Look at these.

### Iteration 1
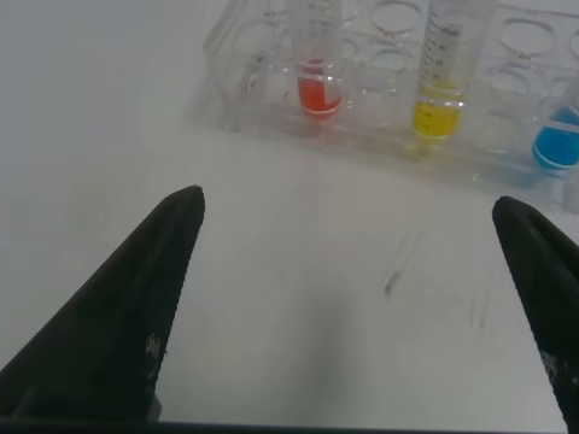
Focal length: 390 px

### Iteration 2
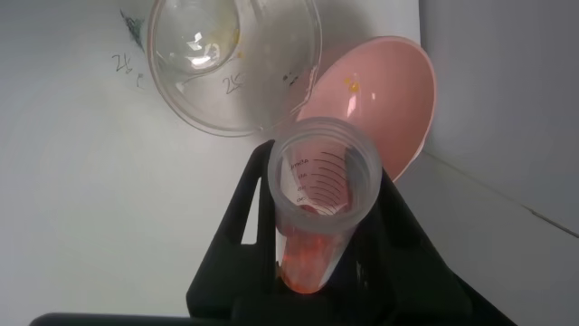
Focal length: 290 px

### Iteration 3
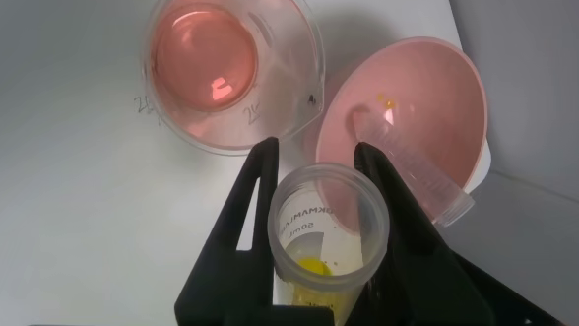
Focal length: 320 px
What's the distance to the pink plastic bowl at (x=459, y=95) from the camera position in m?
That's 0.252 metres.

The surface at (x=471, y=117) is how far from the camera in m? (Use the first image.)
Approximately 0.246 metres.

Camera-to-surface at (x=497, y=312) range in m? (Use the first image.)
The surface at (x=497, y=312) sits about 0.209 metres away.

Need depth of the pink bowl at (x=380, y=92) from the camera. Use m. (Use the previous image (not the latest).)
Roughly 0.288 metres.

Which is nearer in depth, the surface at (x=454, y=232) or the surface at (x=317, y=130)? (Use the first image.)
The surface at (x=454, y=232) is the nearer one.

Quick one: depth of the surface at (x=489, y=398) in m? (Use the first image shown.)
The surface at (x=489, y=398) sits about 0.191 metres away.

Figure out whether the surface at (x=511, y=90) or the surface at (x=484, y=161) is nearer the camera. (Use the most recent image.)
The surface at (x=511, y=90) is closer to the camera.

